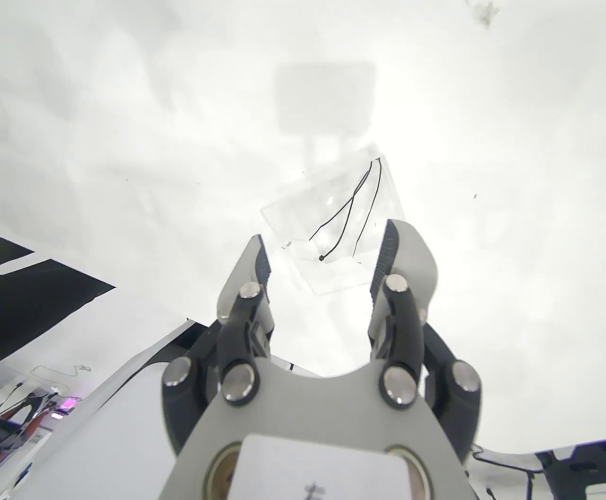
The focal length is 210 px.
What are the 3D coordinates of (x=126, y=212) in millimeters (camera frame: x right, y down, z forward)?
(-204, -23, 221)

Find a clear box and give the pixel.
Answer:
[307,203]

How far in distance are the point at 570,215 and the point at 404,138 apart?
0.138 meters

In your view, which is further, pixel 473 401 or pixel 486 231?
pixel 486 231

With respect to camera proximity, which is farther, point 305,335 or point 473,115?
point 305,335

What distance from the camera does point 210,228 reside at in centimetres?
21.6

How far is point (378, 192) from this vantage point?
0.172m

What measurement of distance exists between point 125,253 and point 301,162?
24.9 cm

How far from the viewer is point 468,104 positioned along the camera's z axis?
0.442 feet

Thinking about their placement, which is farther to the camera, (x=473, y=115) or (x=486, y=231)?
(x=486, y=231)

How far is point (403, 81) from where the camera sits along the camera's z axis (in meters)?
0.134

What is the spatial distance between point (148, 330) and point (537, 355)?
2.186 metres

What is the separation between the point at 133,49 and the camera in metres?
0.148

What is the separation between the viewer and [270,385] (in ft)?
0.198

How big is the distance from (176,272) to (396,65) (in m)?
0.300

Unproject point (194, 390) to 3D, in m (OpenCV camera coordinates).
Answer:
(-0.038, 0.047, 0.064)

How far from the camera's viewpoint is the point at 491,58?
12.3cm

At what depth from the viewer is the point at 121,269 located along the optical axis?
0.889 ft
